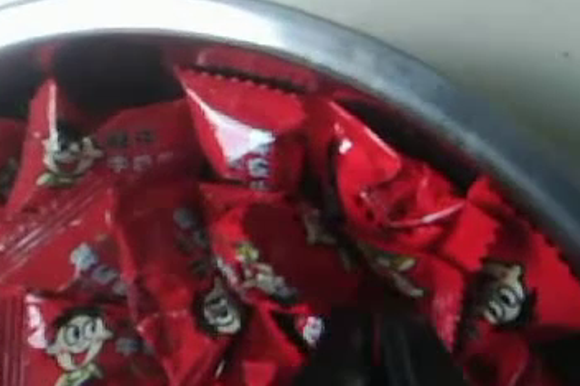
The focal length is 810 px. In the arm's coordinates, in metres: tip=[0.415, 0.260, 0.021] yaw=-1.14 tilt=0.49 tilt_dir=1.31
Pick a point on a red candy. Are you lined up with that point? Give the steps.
Red candy: at (249, 124)
Spot straight below the gripper: (450, 305)
Gap right in the picture ≈ -0.034 m
Gap up in the picture ≈ 0.034 m
Picture right, in the arm's axes = (cos(yaw), sin(yaw)) = (cos(-1.14), sin(-1.14)) = (0.418, -0.909)
Picture up, in the arm's axes = (-sin(yaw), cos(yaw)) = (0.909, 0.418)
Move = gap right * picture right + gap up * picture up = -0.034 * (0.418, -0.909) + 0.034 * (0.909, 0.418) = (0.017, 0.045) m
Target = tip + move = (0.415, 0.260) + (0.017, 0.045) = (0.432, 0.305) m
Length of the move = sqrt(0.017^2 + 0.045^2) = 0.048 m
Lined up (within 0.02 m)? 0.048 >= 0.02, so no
